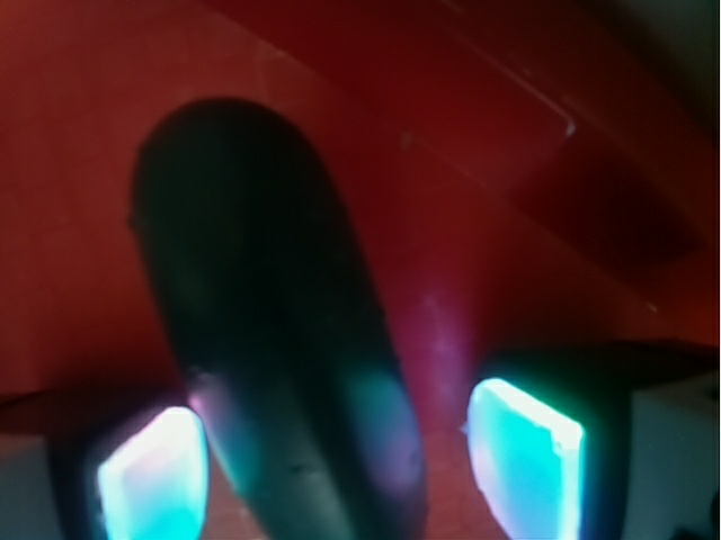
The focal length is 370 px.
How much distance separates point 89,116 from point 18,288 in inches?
1.08

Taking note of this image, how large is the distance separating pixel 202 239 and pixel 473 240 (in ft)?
0.124

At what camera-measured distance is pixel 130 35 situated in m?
0.045

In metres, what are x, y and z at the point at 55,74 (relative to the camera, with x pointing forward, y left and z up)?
(0.045, 0.038, 0.027)

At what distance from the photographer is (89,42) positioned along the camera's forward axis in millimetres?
44

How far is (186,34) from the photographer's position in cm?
4.5

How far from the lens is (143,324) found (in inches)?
2.07

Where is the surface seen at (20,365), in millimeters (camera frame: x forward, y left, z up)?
(54, 50, -14)

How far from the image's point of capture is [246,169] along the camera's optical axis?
1.92 inches

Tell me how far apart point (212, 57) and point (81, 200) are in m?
0.026

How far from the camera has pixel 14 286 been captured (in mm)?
51

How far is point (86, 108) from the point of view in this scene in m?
0.046

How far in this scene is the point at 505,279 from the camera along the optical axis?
0.054 meters

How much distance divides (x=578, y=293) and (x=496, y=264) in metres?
0.015

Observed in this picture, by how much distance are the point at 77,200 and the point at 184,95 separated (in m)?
0.021

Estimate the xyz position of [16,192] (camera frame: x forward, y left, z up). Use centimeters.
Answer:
(4.8, 4.6, 1.2)

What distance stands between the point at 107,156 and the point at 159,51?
1.5 cm

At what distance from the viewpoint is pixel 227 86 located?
4.7 centimetres
